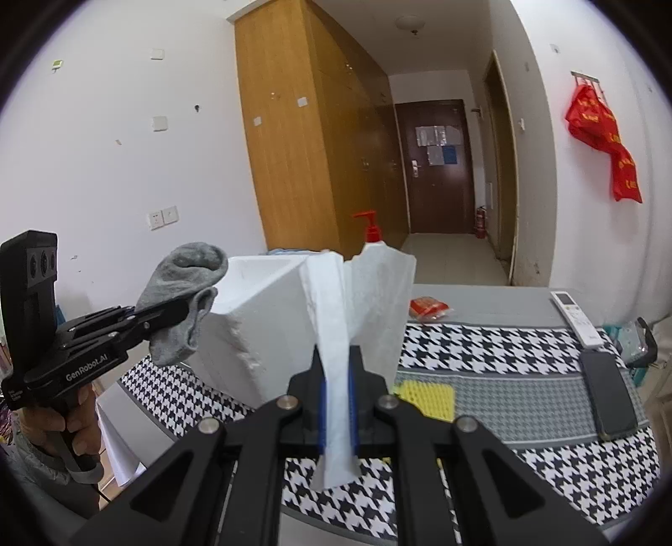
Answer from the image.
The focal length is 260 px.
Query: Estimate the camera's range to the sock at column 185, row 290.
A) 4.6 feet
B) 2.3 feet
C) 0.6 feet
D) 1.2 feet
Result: C
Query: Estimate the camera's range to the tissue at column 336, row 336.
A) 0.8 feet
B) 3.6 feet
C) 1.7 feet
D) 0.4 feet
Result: D
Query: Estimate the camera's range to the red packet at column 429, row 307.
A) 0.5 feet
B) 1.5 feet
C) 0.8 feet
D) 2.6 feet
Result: B
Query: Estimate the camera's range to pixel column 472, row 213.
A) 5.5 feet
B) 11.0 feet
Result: B
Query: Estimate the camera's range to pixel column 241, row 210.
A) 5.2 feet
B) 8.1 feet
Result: A
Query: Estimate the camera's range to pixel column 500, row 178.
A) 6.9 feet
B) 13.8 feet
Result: A
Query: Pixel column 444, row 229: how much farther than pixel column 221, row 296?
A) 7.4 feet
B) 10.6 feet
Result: B
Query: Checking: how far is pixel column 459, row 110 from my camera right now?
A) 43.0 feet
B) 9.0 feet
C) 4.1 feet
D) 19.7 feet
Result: B
